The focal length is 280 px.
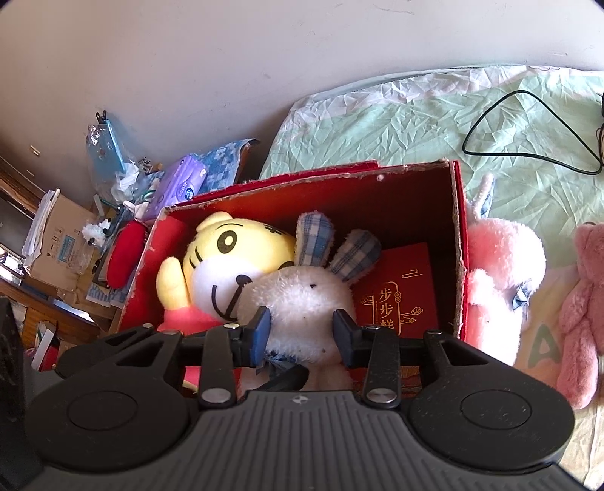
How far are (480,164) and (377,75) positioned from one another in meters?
0.273

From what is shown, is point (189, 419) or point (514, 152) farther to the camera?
point (514, 152)

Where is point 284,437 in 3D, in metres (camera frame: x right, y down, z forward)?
(-0.003, 0.036, 0.044)

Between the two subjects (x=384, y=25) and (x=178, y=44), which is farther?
(x=178, y=44)

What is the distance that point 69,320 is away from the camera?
1637 millimetres

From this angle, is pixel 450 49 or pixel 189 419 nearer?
pixel 189 419

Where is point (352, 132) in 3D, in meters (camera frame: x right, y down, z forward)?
(0.076, -0.171, 0.398)

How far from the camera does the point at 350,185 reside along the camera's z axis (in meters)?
0.186

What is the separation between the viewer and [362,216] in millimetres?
210

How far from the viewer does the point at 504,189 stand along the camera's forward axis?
9.55 inches

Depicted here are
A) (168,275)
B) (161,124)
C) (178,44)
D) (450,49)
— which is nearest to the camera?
(168,275)

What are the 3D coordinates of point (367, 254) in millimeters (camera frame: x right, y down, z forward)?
(51, 7, 215)

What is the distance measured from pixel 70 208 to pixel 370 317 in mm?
1211

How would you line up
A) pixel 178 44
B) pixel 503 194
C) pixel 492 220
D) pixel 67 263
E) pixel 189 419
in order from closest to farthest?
pixel 189 419, pixel 492 220, pixel 503 194, pixel 178 44, pixel 67 263

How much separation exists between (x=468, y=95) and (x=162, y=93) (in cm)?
67.3

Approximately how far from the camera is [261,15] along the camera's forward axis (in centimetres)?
36.6

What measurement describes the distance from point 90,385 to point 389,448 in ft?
0.224

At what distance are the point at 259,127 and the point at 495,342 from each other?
2.074ft

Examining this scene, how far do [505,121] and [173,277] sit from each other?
421mm

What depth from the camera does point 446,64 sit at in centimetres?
35.8

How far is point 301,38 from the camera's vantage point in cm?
39.8

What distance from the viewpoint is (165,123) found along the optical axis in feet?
2.206

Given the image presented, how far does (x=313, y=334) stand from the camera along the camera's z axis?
0.158 meters
